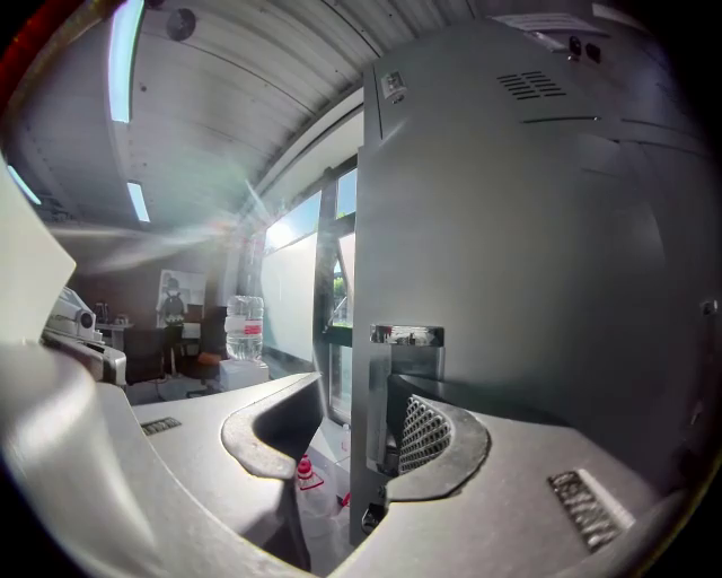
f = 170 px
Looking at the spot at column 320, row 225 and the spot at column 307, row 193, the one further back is the spot at column 307, row 193.
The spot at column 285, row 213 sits 2.07 m from the camera.
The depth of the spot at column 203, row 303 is 2.69 m.
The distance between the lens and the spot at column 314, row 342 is 1.25 m.
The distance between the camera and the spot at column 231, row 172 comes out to 1.61 m.
